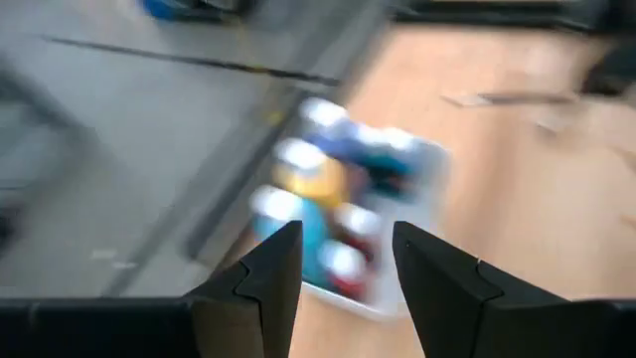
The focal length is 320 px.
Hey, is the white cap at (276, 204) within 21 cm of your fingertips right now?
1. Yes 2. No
1
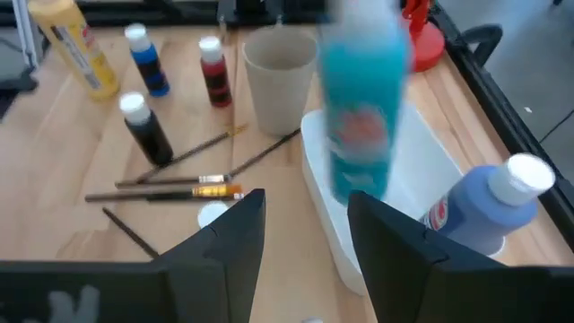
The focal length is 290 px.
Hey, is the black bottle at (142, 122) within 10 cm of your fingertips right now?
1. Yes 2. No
2
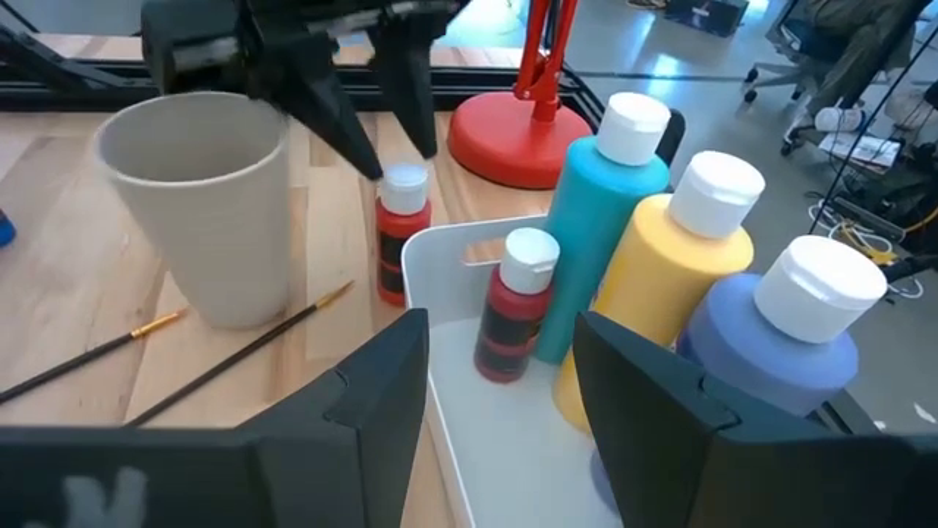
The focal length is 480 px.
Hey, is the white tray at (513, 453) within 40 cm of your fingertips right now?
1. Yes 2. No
1
